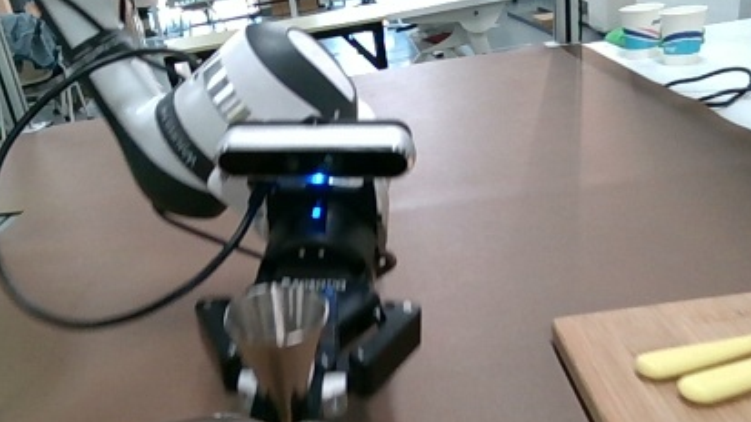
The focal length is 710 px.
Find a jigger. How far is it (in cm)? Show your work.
Position in the image: (275, 324)
Opposite edges: (231, 339), (314, 361)
Size in the image = sqrt((314 - 231)^2 + (361 - 339)^2) = 86 px
Physical size ≈ 3.2 cm
Distance from the camera = focal length * physical size / size in the image = 710 * 3.2 / 86 = 26.4 cm
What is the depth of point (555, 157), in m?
0.83
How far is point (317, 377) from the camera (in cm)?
28.1
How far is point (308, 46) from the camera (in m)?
0.45
